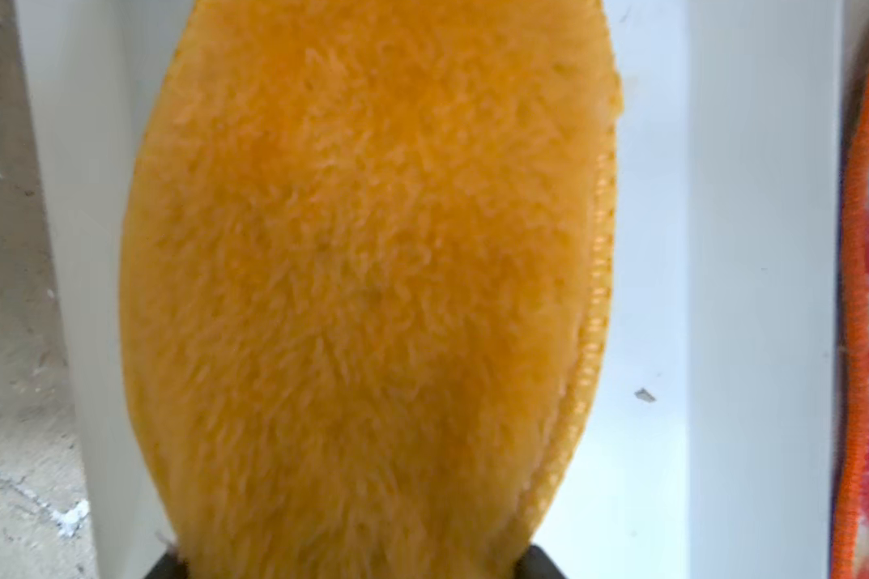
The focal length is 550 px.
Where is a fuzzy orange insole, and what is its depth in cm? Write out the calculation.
Location: (368, 228)
Edge pixels: (121, 265), (608, 295)
Size in pixels = sqrt((608 - 121)^2 + (295 - 265)^2) = 488 px
Real size ≈ 7.5 cm
Distance from the camera = focal length * real size / size in pixels = 550 * 7.5 / 488 = 8.5 cm
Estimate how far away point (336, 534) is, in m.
0.080
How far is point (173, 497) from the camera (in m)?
0.085
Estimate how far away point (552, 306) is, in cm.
8.0
